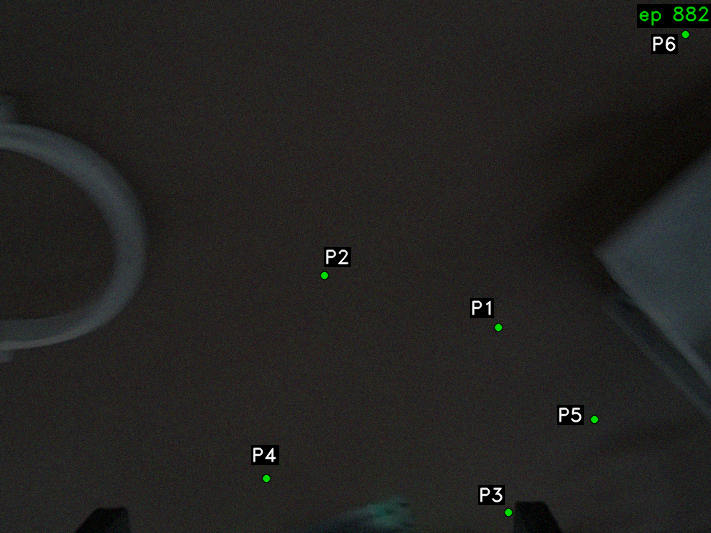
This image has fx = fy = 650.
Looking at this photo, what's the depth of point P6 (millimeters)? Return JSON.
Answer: {"result_mm": 477}
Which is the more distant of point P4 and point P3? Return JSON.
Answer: {"result": "point P3"}
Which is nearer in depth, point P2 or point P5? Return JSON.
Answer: {"result": "point P2"}
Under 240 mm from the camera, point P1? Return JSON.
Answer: {"result": false}
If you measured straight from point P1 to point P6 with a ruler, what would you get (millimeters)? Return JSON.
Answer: {"result_mm": 279}
